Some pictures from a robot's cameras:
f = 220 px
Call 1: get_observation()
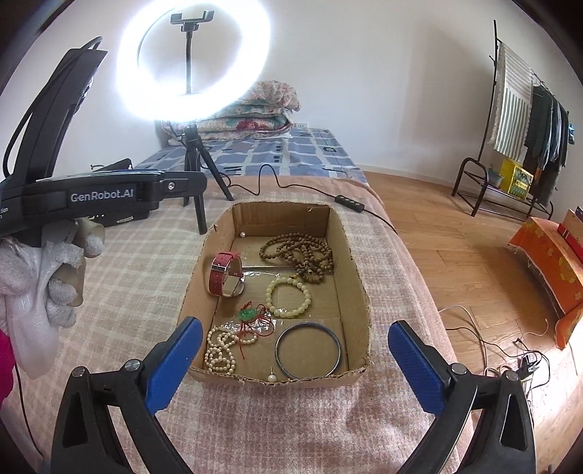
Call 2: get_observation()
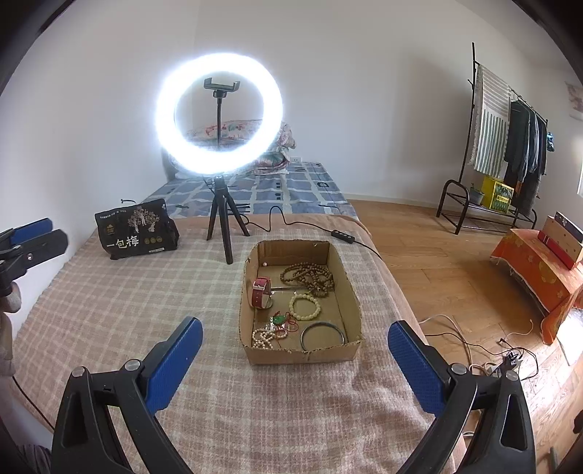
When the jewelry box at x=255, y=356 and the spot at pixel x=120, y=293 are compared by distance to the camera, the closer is the jewelry box at x=255, y=356.
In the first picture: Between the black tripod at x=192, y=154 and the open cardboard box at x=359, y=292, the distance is 0.362 metres.
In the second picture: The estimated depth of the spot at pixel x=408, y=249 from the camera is 1.229 metres.
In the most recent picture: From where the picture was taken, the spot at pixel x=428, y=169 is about 1.672 metres away.
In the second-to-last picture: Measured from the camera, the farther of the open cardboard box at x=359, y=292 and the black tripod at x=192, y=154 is the black tripod.
